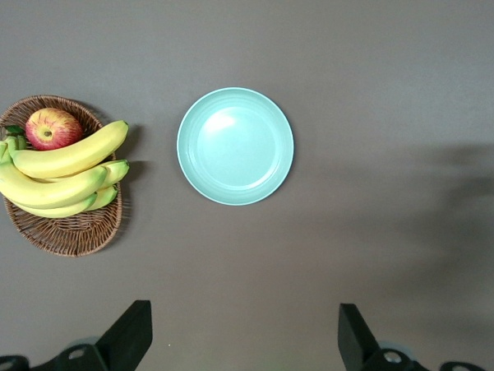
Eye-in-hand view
lateral/vertical alignment correction for the pale mint-green plate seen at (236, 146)
Reply in plain English. -> 4.2 cm left and 12.3 cm up in the tool frame.
Estimate how much forward motion is left before the fingertips draw level with the pale mint-green plate. Reply in plain English. -> Roughly 40.6 cm ahead of the tips.
